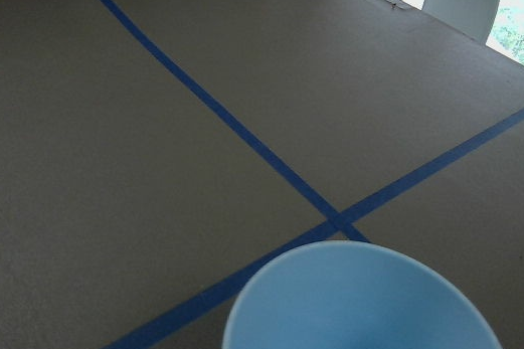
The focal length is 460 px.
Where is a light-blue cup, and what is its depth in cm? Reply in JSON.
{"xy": [341, 310], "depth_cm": 16.4}
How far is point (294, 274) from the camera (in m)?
0.15
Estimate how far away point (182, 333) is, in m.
0.20
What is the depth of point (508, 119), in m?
0.44
